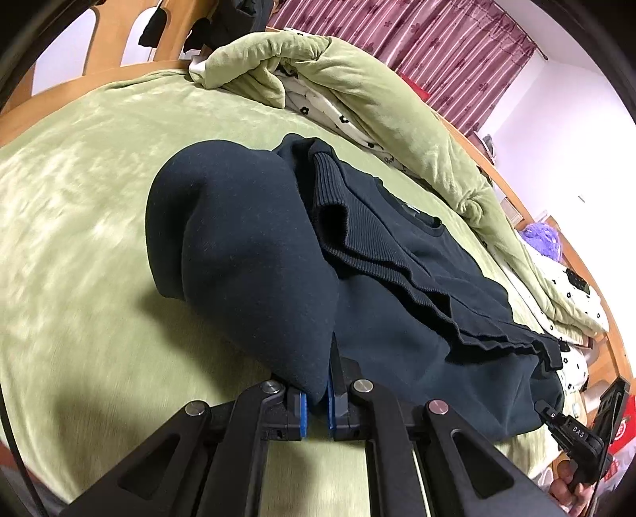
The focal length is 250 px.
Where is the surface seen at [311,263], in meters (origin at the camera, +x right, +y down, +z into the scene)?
(-0.001, -0.005, 0.084)

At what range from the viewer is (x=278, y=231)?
0.255 ft

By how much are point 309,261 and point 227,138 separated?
1.052 ft

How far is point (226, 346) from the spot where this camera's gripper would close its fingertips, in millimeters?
53

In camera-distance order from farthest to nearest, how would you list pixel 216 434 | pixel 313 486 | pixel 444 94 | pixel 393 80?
1. pixel 444 94
2. pixel 393 80
3. pixel 313 486
4. pixel 216 434

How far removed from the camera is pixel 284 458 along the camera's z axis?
0.106 m

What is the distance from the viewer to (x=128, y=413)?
8.3 centimetres

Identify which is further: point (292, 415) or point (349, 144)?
point (349, 144)

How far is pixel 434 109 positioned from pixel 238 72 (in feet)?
7.207

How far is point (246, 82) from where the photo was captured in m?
0.477

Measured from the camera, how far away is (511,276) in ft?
2.108

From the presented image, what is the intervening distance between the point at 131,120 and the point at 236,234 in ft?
1.228

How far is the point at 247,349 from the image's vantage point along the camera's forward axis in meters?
0.084

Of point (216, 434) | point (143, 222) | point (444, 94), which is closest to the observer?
point (216, 434)

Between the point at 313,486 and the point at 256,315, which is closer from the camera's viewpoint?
the point at 256,315

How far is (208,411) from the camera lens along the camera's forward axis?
6.6 centimetres

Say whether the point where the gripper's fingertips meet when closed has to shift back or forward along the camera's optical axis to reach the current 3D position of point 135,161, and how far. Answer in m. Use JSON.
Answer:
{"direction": "forward", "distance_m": 0.062}

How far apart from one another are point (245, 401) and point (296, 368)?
0.070 feet

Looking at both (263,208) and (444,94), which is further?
(444,94)

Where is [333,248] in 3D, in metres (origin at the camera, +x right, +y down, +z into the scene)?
(0.013, -0.019, 0.165)

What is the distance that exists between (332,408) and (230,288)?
0.171ft

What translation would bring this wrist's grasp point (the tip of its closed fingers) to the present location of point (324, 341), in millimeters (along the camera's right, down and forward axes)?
(4, -11, -44)

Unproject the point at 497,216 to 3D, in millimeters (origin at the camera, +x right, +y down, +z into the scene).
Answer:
(616, -204, 635)

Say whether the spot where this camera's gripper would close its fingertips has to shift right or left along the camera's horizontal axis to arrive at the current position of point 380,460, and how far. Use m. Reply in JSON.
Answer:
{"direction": "right", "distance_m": 0.017}

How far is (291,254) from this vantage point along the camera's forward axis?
0.261 feet

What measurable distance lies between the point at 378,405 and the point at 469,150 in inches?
49.34

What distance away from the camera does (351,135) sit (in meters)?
0.564
